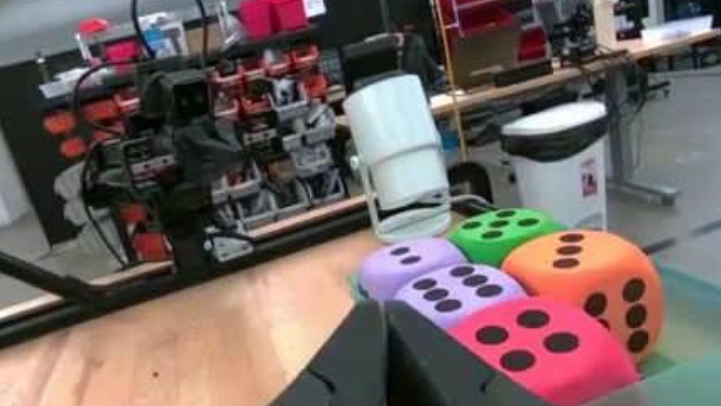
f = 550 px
How much farther away does the spot at (540, 90) sit than the spot at (550, 371)? I need it in m. No need to be exact. Leave out the unit.
Answer: 2.21
Depth estimate for the spot at (594, 312), please. I need it in m. No need to be exact. Leave out the unit.
Answer: 0.35
Is distance camera to the spot at (557, 110) smaller than 3 metres? Reply YES or NO.
Answer: YES
What's the camera's distance to the spot at (173, 149)? I need it in m. No need to be exact. Leave out the unit.
Answer: 0.58
